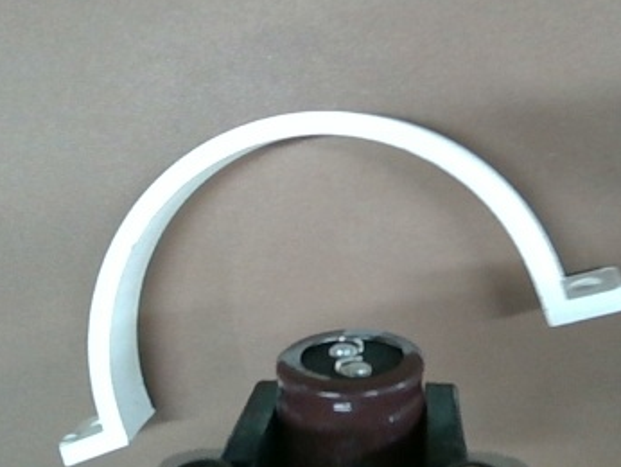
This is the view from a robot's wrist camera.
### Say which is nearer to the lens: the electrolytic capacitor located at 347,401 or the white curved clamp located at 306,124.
The electrolytic capacitor

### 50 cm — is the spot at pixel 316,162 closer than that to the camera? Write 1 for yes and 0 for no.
1

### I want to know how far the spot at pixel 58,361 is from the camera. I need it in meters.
Around 0.27 m

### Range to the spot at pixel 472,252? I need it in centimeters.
Around 24 cm

